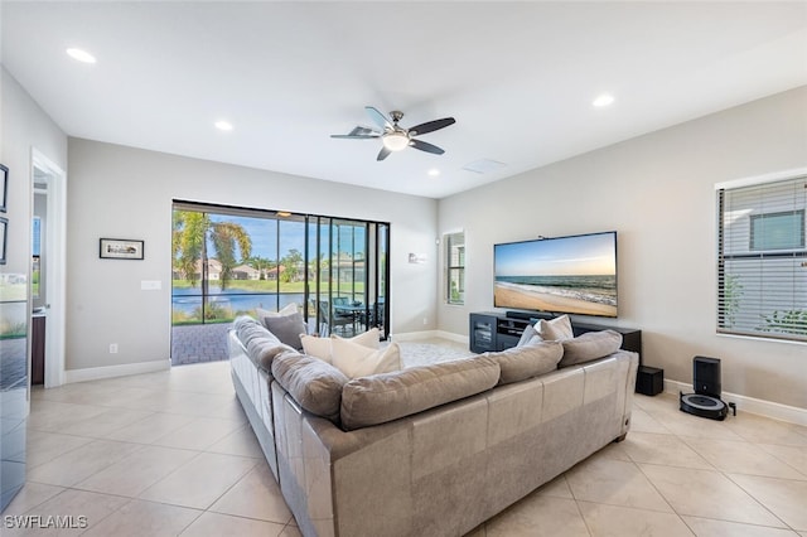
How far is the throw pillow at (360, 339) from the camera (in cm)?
216.8
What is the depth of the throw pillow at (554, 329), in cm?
273.4
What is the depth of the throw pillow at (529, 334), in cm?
280.5
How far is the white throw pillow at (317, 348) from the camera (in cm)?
204.7
